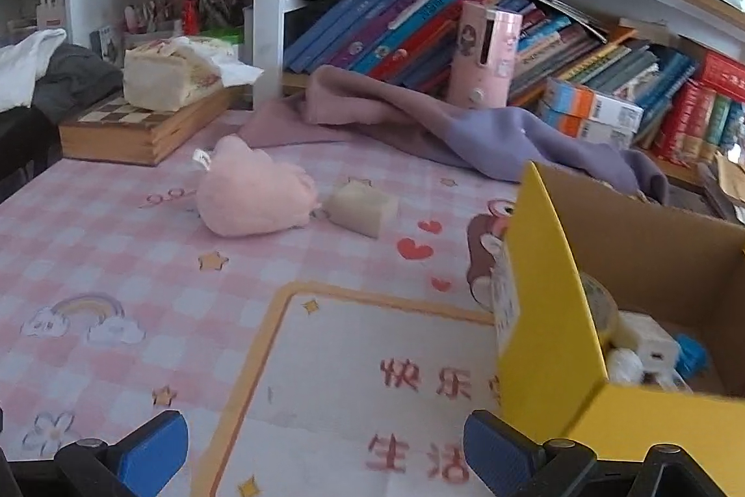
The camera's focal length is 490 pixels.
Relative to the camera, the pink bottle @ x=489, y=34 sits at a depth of 53.0 cm.
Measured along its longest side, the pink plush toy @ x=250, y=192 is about 10.2 cm.
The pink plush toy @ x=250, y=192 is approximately 7.3 cm in width.
